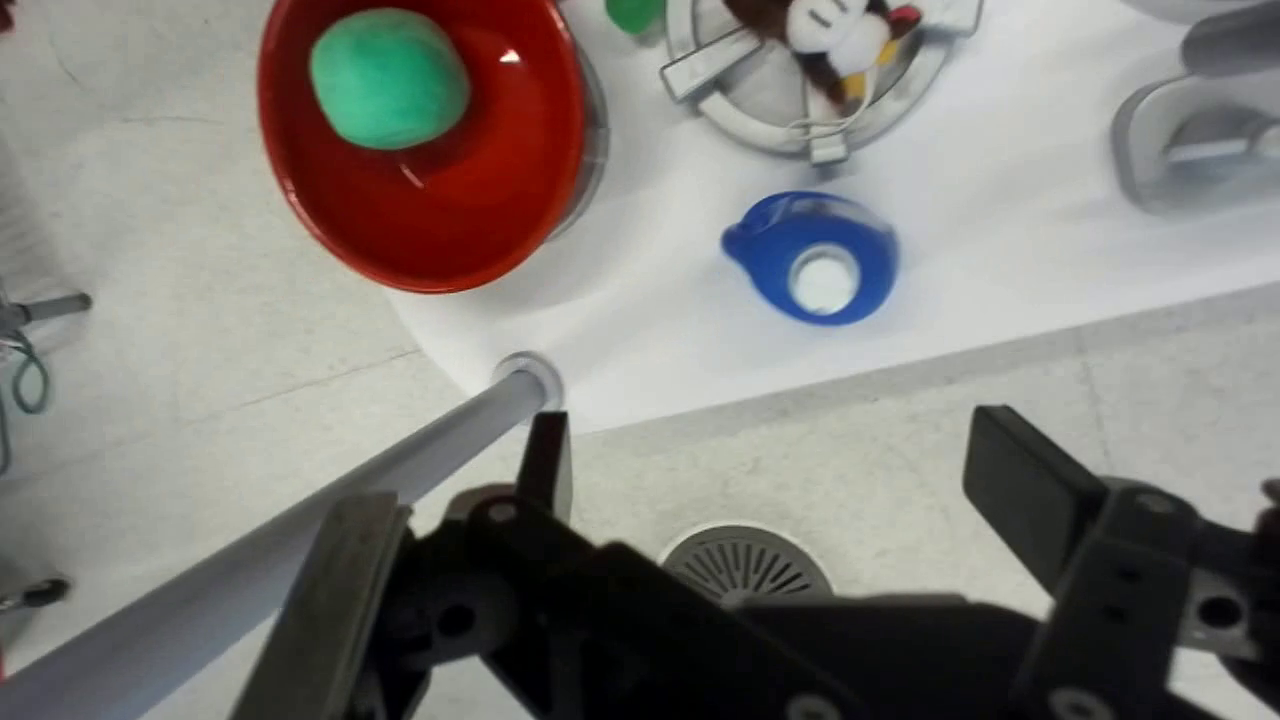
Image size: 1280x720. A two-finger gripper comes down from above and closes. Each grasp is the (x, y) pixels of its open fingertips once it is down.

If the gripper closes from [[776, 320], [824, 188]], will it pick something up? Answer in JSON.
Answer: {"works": true}

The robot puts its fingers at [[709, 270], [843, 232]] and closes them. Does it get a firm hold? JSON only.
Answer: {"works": false, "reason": "finger_hits_object"}

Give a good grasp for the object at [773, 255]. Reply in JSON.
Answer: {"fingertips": [[783, 331], [830, 184]]}

